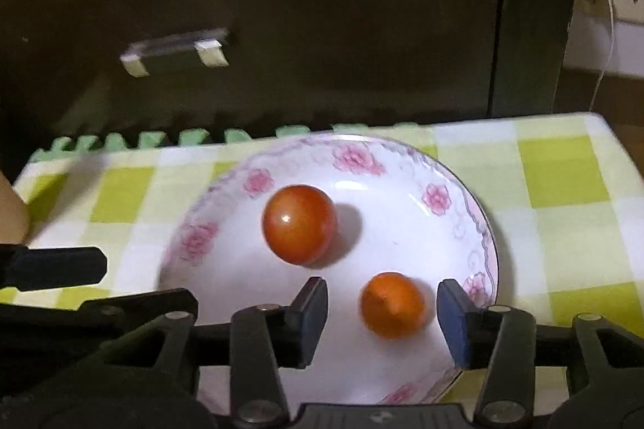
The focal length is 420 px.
distance from the green-and-white checked cloth at pixel 580,238 to the small orange at pixel 391,301 = 12.3 cm.
the small orange at pixel 391,301 real width = 3.0 cm.
the small orange at pixel 391,301 z distance from camera = 19.0 cm.
the green-and-white checked cloth at pixel 580,238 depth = 22.8 cm.
estimated depth of the floral plate at pixel 406,216 = 24.2 cm.
